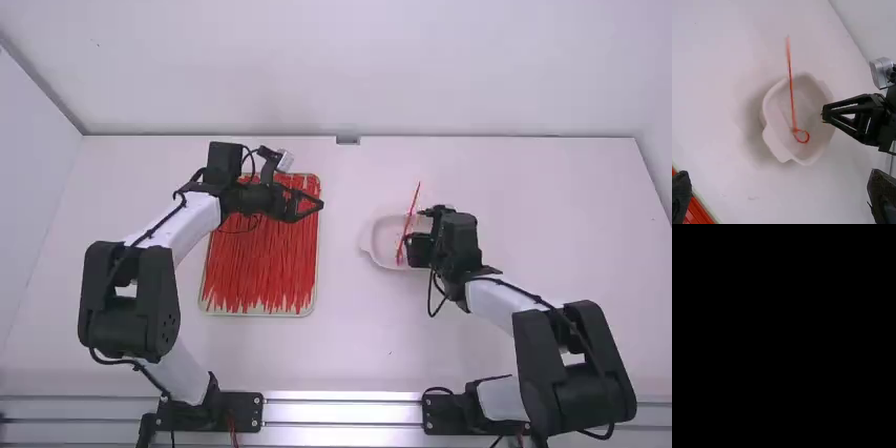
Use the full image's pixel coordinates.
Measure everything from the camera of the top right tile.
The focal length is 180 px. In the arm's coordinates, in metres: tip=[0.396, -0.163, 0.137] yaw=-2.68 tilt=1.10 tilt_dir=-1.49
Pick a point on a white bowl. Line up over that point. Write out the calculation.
White bowl: at (768, 135)
Spot straight below the gripper: (697, 200)
Error right in the image ~ 0.074 m
Error up in the image ~ 0.087 m
Image right, in the arm's axes = (cos(yaw), sin(yaw)) = (cos(-2.68), sin(-2.68)) = (-0.895, -0.445)
Image up, in the arm's axes = (-sin(yaw), cos(yaw)) = (0.445, -0.895)
Move = error right * image right + error up * image up = 0.074 * (-0.895, -0.445) + 0.087 * (0.445, -0.895) = (-0.028, -0.111) m
Goal = tip + move = (0.396, -0.163) + (-0.028, -0.111) = (0.368, -0.274) m
Distance to move = sqrt((-0.028)**2 + (-0.111)**2) = 0.114 m
Lined up before moving (within 0.02 m)? 0.114 >= 0.02, so no
